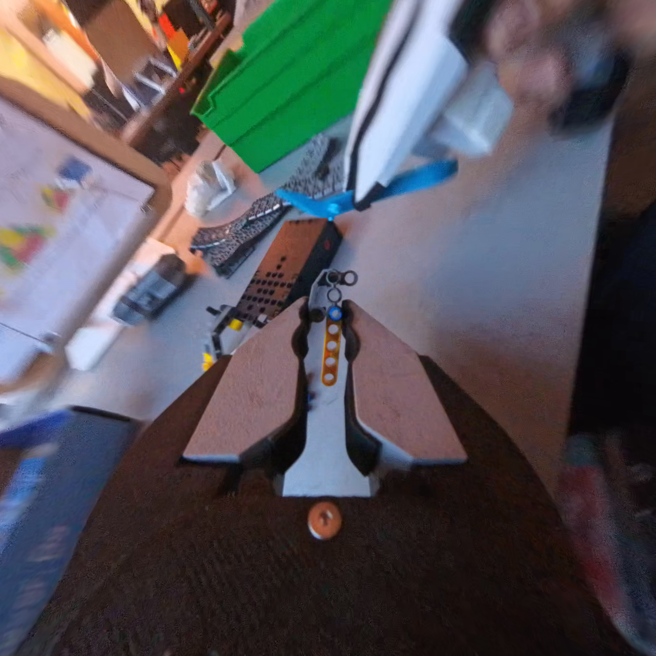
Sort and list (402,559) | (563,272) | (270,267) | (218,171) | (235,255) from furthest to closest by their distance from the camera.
(218,171)
(235,255)
(270,267)
(563,272)
(402,559)

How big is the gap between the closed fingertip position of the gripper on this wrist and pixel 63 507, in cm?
25.8

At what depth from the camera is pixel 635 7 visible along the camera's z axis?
12.4 cm

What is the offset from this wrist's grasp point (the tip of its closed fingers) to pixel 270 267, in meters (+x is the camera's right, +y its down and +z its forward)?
(-0.049, -0.037, 0.084)

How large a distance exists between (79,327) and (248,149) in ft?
1.018

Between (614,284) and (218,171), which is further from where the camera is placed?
(218,171)

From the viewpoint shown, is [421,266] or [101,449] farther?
[101,449]

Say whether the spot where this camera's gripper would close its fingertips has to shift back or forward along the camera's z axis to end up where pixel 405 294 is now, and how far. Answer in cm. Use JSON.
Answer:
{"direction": "forward", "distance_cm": 3.4}

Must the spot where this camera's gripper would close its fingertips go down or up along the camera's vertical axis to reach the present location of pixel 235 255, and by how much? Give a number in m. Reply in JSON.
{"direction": "up", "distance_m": 0.070}

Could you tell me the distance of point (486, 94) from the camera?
0.121 m

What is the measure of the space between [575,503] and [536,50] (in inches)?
8.41

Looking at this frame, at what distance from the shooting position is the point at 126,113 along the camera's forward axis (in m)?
2.143

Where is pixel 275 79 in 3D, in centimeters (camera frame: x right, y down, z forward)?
(-5.9, -27.8, 30.8)

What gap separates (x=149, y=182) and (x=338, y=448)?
429 mm

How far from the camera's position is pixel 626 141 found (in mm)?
828

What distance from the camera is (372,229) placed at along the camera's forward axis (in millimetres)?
230

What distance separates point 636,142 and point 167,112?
2.152 meters

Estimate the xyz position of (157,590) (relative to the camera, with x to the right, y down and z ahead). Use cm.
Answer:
(-2.6, 4.0, 4.2)

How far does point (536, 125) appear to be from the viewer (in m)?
0.190

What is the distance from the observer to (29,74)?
14.258 feet

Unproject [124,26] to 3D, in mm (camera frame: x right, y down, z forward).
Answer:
(-1042, -1542, 1409)

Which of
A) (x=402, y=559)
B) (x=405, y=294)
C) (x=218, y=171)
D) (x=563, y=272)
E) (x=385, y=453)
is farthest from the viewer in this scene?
(x=218, y=171)

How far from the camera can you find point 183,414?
7.4cm

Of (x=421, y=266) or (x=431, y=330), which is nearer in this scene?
(x=431, y=330)

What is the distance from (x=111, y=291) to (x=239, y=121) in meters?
0.347

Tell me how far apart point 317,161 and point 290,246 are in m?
0.140

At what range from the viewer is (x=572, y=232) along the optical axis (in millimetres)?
148
